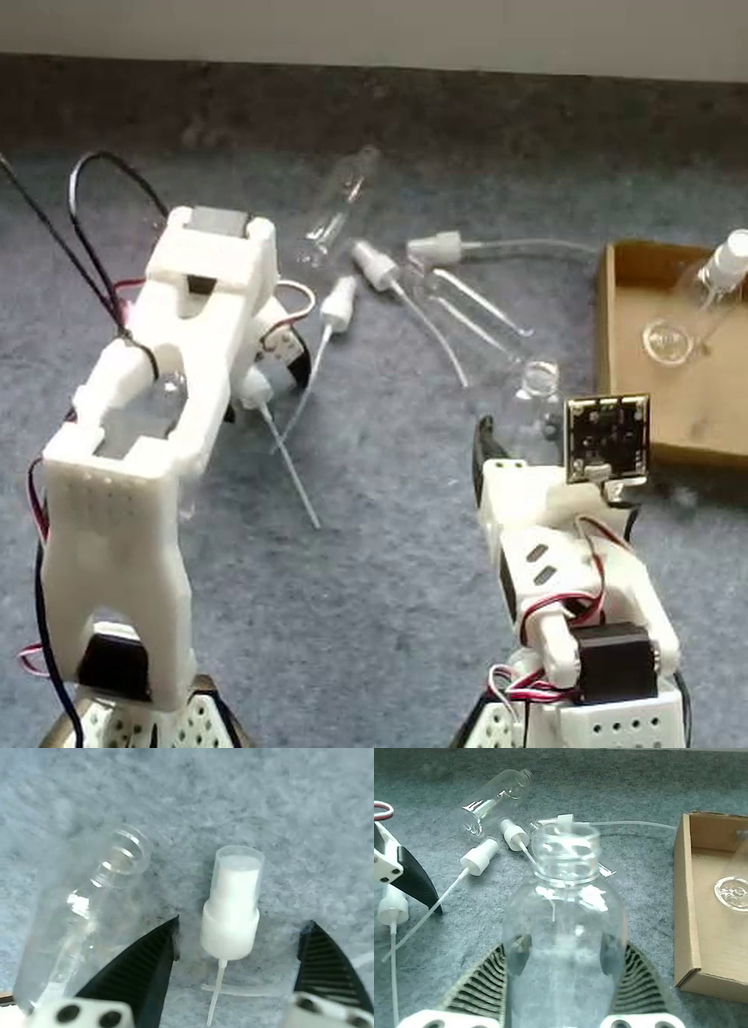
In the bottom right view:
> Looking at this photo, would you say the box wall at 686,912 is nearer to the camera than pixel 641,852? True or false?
True
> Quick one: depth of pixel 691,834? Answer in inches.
10.3 inches
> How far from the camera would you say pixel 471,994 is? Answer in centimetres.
9.3 centimetres
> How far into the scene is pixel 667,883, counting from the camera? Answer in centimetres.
25.0 centimetres
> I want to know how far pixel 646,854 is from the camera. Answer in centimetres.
27.4 centimetres
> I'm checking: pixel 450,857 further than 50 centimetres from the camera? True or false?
False
